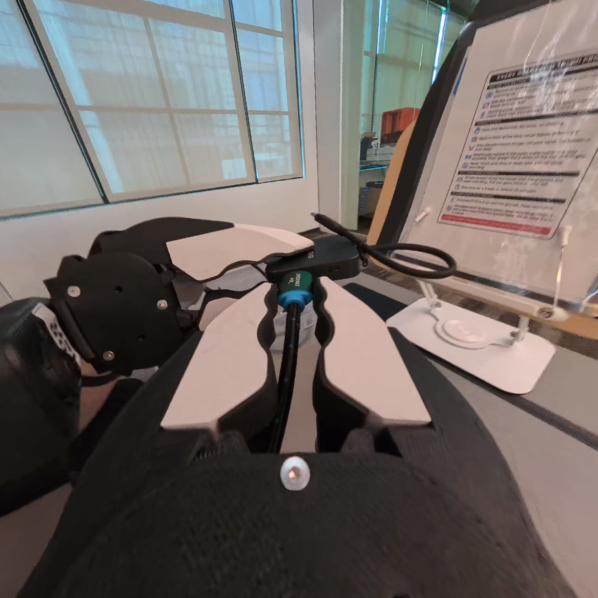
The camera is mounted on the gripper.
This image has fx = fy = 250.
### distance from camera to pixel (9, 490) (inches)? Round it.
11 in

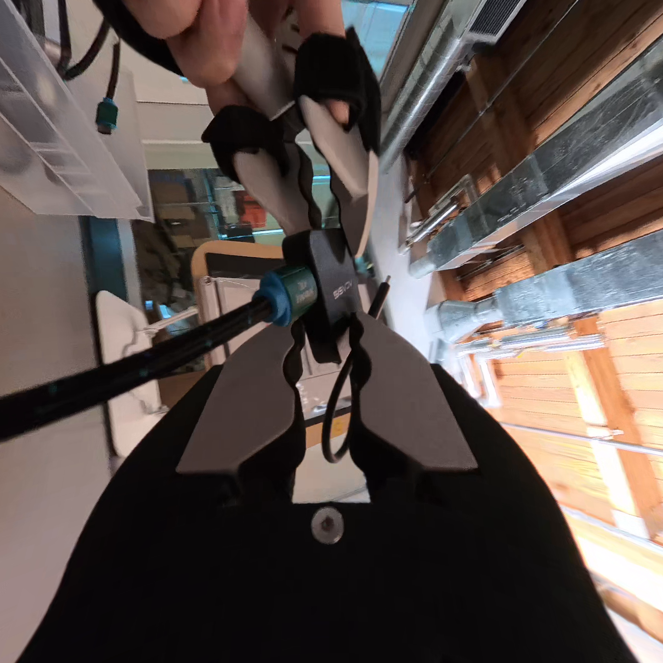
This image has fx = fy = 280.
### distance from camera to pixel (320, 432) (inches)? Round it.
18 in

